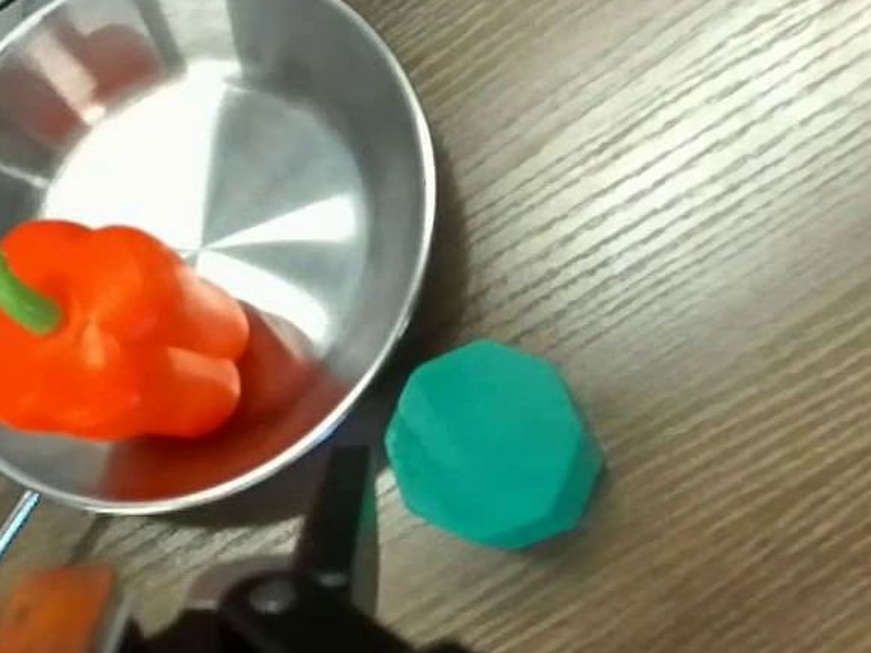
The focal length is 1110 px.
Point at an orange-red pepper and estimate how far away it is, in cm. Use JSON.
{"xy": [106, 332], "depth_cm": 21.9}
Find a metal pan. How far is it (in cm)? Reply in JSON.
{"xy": [364, 117], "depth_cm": 26.9}
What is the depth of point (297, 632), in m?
0.11
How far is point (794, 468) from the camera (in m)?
0.24
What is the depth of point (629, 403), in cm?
25.1
